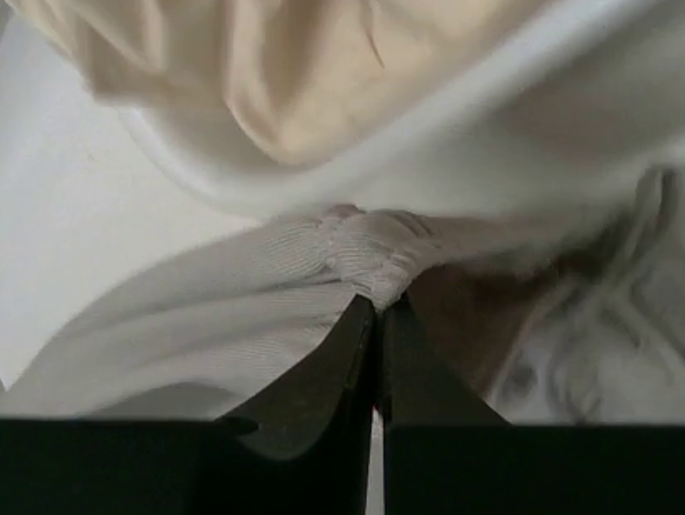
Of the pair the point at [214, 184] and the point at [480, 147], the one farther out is the point at [480, 147].
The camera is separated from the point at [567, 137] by 0.300 m.
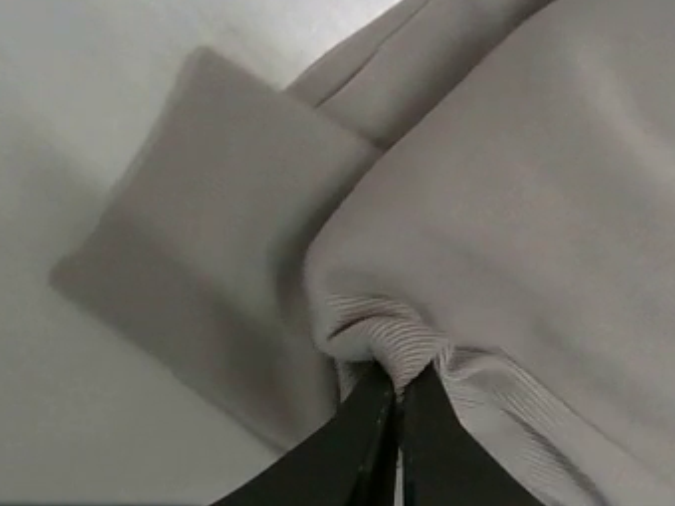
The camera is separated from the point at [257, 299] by 0.155 m.
